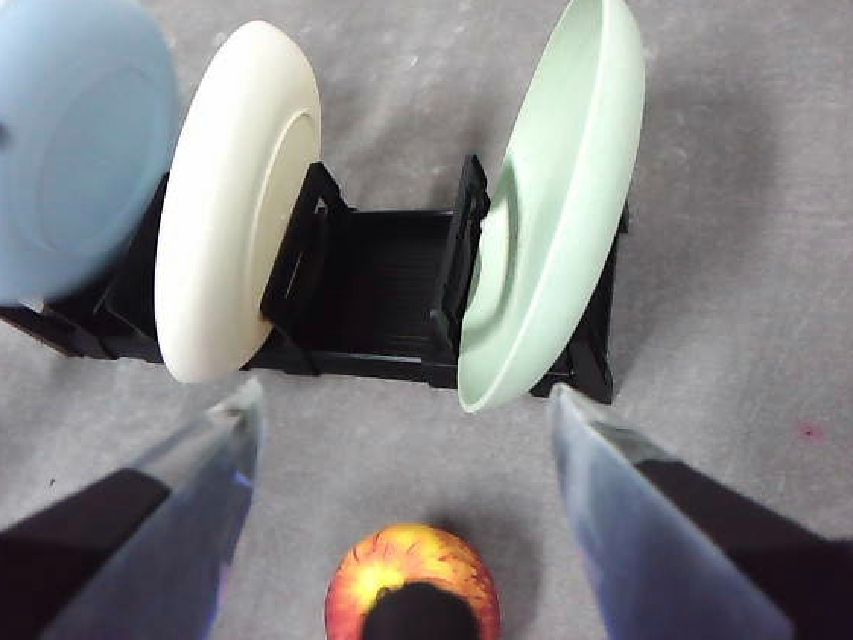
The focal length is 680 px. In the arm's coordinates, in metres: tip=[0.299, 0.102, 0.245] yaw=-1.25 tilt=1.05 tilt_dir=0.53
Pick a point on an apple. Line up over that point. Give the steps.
Apple: at (408, 555)
Going straight down, the gripper lands at: (574, 627)
Offset right in the image: about -0.058 m
Offset up in the image: about 0.018 m
Image right, in the arm's axes = (cos(yaw), sin(yaw)) = (cos(-1.25), sin(-1.25)) = (0.315, -0.949)
Image up, in the arm's axes = (-sin(yaw), cos(yaw)) = (0.949, 0.315)
Move = offset right * image right + offset up * image up = -0.058 * (0.315, -0.949) + 0.018 * (0.949, 0.315) = (-0.001, 0.061) m
Target = tip + move = (0.299, 0.102) + (-0.001, 0.061) = (0.298, 0.163) m
Length of the move = sqrt((-0.001)^2 + 0.061^2) = 0.061 m
Already lined up (within 0.02 m)? 0.061 >= 0.02, so no
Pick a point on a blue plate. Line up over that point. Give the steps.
Blue plate: at (23, 213)
Going straight down, the gripper lands at: (574, 627)
Offset right in the image: about -0.229 m
Offset up in the image: about 0.172 m
Image right, in the arm's axes = (cos(yaw), sin(yaw)) = (cos(-1.25), sin(-1.25)) = (0.315, -0.949)
Image up, in the arm's axes = (-sin(yaw), cos(yaw)) = (0.949, 0.315)
Move = offset right * image right + offset up * image up = -0.229 * (0.315, -0.949) + 0.172 * (0.949, 0.315) = (0.091, 0.272) m
Target = tip + move = (0.299, 0.102) + (0.091, 0.272) = (0.390, 0.374) m
Length of the move = sqrt(0.091^2 + 0.272^2) = 0.287 m
Already lined up (within 0.02 m)? 0.287 >= 0.02, so no
